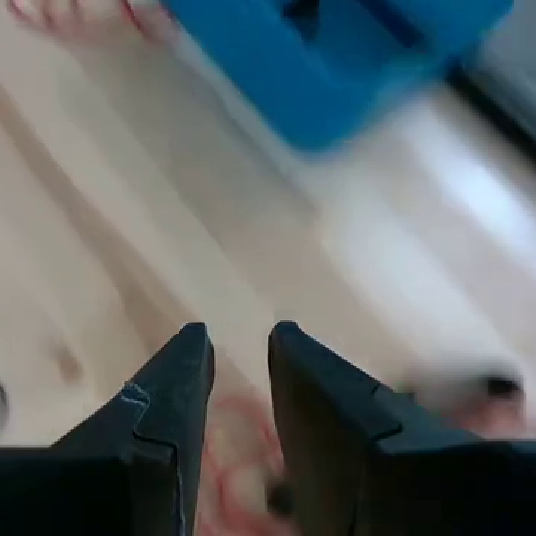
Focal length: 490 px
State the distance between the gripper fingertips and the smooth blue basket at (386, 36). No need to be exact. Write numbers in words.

Two hundred seventy-eight millimetres

